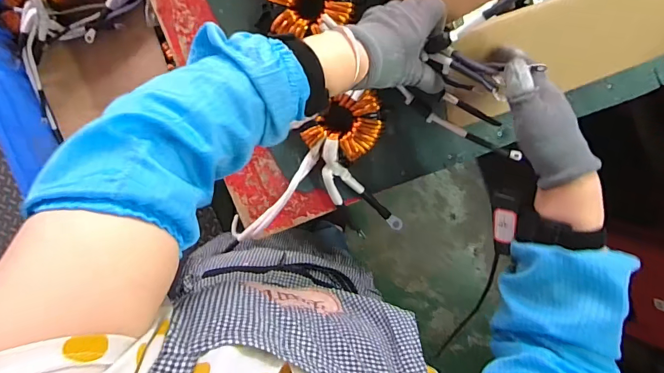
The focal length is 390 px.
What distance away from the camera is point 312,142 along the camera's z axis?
537 mm

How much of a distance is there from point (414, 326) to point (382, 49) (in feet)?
0.859

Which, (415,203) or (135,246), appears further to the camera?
(415,203)

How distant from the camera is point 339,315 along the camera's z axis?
377 millimetres

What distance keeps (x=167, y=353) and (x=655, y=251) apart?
165.9 cm

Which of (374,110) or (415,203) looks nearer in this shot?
(374,110)

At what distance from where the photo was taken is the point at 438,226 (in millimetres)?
1365

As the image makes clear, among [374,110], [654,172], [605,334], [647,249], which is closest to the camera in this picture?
[605,334]

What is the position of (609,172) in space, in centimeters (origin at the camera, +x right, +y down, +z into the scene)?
(101.0, -5.4, 145.5)

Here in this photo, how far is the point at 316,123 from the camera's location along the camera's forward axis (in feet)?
1.736

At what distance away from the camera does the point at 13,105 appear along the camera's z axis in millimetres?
772

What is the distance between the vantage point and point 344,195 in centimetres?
57.5

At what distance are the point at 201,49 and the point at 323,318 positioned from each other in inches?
10.80

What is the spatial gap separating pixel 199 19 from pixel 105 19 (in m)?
0.404

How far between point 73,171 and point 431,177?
120.2cm

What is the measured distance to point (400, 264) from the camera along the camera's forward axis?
1.374 meters

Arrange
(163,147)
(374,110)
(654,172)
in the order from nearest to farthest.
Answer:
(163,147)
(374,110)
(654,172)

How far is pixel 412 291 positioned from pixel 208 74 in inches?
49.50

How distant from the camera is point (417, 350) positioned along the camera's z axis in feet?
1.124

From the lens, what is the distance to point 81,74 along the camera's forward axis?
0.854m

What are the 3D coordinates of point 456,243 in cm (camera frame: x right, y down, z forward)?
(42.5, 19.2, 135.0)

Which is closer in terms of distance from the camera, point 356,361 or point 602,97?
point 356,361

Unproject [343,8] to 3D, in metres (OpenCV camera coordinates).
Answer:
(0.014, -0.227, 0.497)
